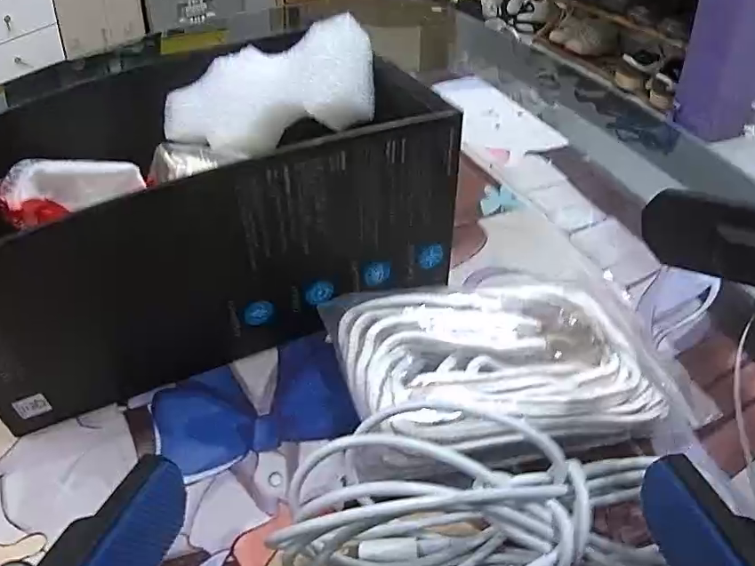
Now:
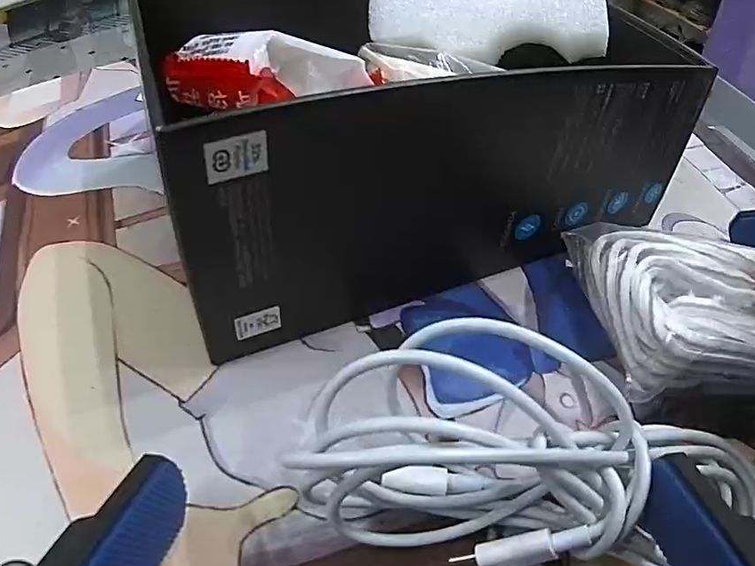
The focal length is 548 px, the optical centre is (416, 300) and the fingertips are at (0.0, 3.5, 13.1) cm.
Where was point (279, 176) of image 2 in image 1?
out of view
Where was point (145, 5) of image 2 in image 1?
out of view
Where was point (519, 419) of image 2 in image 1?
[225, 492]
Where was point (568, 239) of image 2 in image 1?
[321, 314]
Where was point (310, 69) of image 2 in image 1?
[83, 187]
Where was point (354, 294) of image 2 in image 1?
[121, 378]
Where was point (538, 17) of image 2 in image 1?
[291, 94]
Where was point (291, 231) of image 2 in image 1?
[23, 339]
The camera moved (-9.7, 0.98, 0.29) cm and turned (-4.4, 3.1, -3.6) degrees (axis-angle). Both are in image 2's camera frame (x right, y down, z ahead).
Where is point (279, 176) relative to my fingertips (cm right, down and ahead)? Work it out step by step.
In image 1: out of view, so can't triangulate
Depth ≈ 11.1 cm
Right of the camera ≈ -2.9 cm
Down from the camera ≈ -2.6 cm
Offset = (right, down, depth) - fingertips = (-2.9, -2.6, 11.1) - (0.0, 3.5, 13.1) = (-2.9, -6.1, -2.0) cm
Between the fingers? no
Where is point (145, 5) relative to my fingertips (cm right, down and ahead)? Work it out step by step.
In image 1: out of view, so can't triangulate
Depth ≈ 15.9 cm
Right of the camera ≈ -9.8 cm
Down from the camera ≈ -10.7 cm
Offset = (right, down, depth) - fingertips = (-9.8, -10.7, 15.9) - (0.0, 3.5, 13.1) = (-9.8, -14.2, 2.8) cm
Between the fingers? no
